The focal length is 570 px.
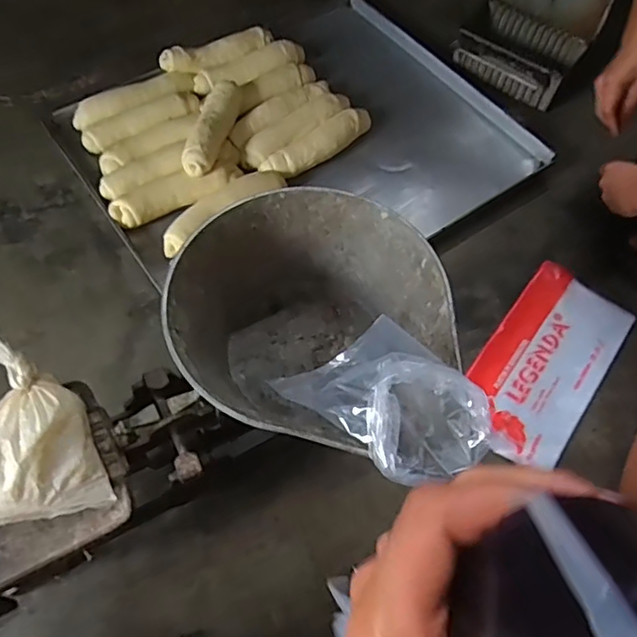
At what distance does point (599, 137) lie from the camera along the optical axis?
92.1cm

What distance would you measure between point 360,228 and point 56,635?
54.2 centimetres

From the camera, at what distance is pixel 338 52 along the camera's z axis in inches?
43.38

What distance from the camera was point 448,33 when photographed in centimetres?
109.8

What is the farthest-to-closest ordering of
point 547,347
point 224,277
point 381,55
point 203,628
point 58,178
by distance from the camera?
point 381,55 > point 58,178 > point 547,347 > point 203,628 > point 224,277

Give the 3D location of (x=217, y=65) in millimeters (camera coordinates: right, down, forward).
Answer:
(-181, -454, 1016)

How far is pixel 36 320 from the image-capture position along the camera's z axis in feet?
2.570

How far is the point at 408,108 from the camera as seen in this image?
1.013m

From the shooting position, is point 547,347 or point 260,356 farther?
point 547,347

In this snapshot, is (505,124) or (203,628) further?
(505,124)

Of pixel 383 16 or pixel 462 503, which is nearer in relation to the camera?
pixel 462 503

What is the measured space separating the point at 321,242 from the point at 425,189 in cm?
42.1

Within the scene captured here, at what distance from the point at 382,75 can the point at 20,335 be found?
29.95 inches

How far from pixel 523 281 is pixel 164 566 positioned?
63.0 cm

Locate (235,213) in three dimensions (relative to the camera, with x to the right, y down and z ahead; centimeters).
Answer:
(-8.0, -10.2, 55.1)

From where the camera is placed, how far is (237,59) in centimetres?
102.9

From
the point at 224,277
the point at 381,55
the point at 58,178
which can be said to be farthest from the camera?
the point at 381,55

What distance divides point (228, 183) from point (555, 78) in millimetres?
607

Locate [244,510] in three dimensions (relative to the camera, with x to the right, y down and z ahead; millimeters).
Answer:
(-89, 229, 679)

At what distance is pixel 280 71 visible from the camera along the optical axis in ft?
3.328

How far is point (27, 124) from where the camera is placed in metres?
0.958

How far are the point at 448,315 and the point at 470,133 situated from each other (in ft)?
2.030

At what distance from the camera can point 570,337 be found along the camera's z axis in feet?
2.694
